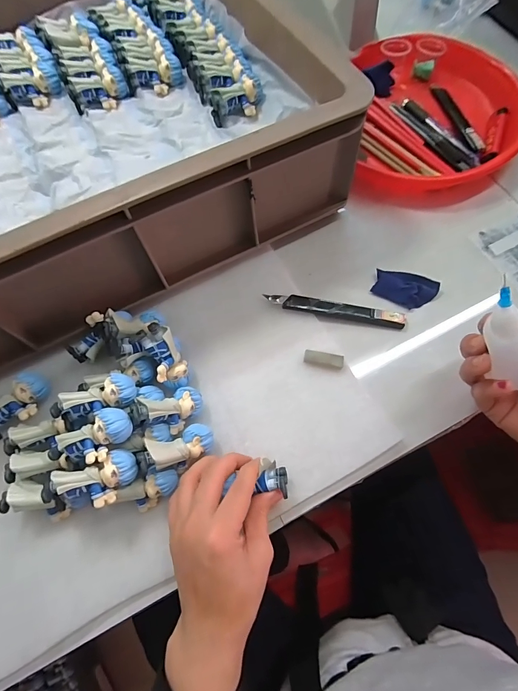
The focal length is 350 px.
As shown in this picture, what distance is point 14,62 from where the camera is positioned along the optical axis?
16.01 inches

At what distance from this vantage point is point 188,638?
0.219 meters

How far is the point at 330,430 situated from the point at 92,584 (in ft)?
0.753

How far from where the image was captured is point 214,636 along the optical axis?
0.687ft

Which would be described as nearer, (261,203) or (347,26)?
(261,203)

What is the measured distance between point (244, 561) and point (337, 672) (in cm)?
21.8

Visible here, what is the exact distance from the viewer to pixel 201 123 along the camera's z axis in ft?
1.275

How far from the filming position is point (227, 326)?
34.9 cm

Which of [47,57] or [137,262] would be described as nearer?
[137,262]

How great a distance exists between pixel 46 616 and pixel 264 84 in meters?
0.541

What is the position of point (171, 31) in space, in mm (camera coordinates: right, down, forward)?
(-98, -356, 414)

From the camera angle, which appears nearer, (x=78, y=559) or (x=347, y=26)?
(x=78, y=559)

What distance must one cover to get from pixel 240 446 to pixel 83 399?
0.135 metres

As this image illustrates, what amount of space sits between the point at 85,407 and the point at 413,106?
505 mm

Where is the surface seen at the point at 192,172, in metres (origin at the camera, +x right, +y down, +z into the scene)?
(-0.051, -0.133, 0.278)

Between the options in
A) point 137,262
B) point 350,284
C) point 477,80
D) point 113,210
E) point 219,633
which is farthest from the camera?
point 477,80

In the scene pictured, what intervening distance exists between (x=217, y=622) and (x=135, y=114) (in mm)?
475

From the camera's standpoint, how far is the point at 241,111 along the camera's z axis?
1.255 ft

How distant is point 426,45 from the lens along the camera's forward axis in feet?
1.504

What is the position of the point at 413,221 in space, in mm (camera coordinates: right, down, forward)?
(176, -140, 398)

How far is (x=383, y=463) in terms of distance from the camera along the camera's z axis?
0.296m

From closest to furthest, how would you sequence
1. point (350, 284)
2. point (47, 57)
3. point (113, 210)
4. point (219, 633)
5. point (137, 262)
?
point (219, 633) < point (113, 210) < point (137, 262) < point (350, 284) < point (47, 57)

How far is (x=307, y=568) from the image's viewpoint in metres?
0.546
